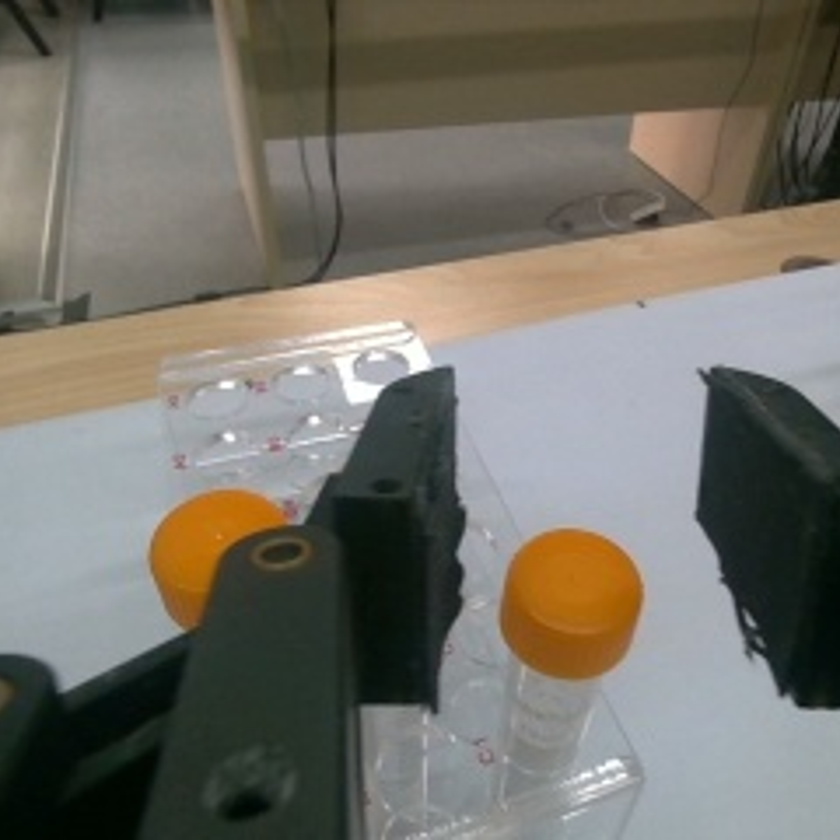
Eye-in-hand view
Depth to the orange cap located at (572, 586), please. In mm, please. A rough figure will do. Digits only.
112
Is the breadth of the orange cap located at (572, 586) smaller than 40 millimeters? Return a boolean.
True
